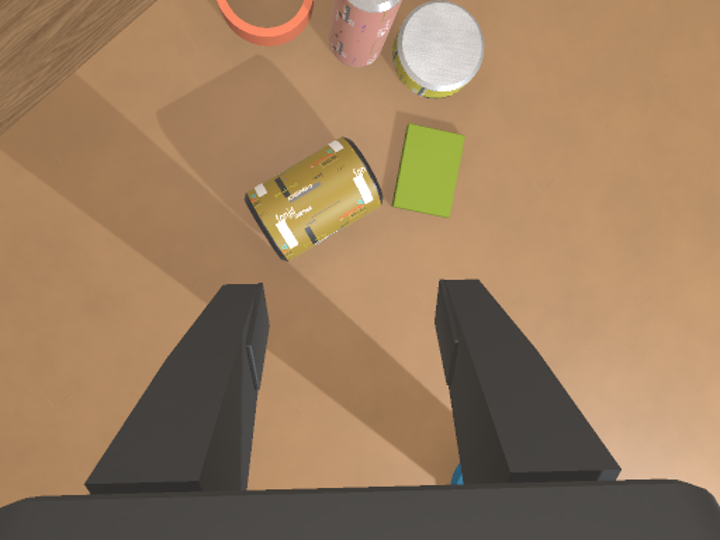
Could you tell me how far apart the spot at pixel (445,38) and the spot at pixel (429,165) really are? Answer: 0.118 m
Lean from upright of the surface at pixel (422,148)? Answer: 90°
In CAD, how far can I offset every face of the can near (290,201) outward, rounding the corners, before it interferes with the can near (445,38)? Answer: 0.086 m
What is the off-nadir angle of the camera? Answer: 7°
